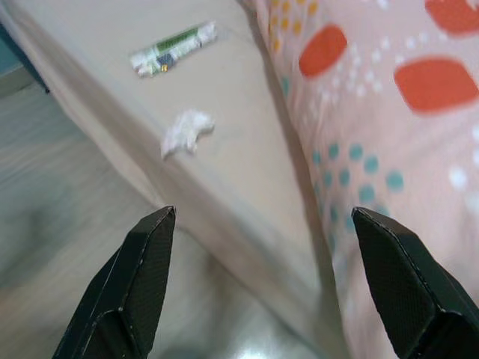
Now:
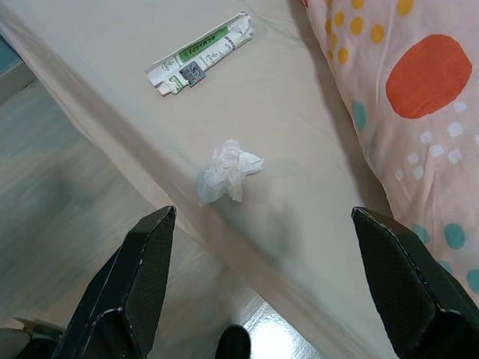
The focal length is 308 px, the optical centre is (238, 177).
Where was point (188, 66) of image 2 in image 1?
[163, 56]
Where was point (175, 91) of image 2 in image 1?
[151, 73]
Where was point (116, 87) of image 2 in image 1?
[103, 68]
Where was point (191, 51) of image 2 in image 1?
[167, 46]
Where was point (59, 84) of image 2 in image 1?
[55, 72]
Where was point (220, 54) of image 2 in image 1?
[189, 49]
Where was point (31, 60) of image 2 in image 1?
[33, 52]
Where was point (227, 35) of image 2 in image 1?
[196, 36]
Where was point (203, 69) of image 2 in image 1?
[174, 59]
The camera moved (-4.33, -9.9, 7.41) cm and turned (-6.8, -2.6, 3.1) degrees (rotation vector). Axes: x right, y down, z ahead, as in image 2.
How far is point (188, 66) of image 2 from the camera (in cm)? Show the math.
Match in image 1: (163, 56)
Lens distortion: small
With the camera's turn undone = (163, 56) rotated by (6.8, 2.6, -3.1) degrees = (166, 17)
Parallax in y = 17 - 66 = -49 px
Pixels from centre = 17 - 177 = -160 px
Depth = (focal length * move down - pixels from centre * move ahead) / parallax = (308 * (-9.9) - (-160) * 7.41) / (-49) = (-3049.2 - (-1185.6)) / (-49) = -1863.6 / (-49) = 38.0 cm
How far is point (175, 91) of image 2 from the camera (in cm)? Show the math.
Match in image 1: (151, 73)
Lens distortion: small
With the camera's turn undone = (151, 73) rotated by (6.8, 2.6, -3.1) degrees = (155, 37)
Parallax in y = 37 - 91 = -54 px
Pixels from centre = 37 - 177 = -140 px
Depth = (focal length * move down - pixels from centre * move ahead) / parallax = (308 * (-9.9) - (-140) * 7.41) / (-54) = (-3049.2 - (-1037.4)) / (-54) = -2011.8 / (-54) = 37.3 cm
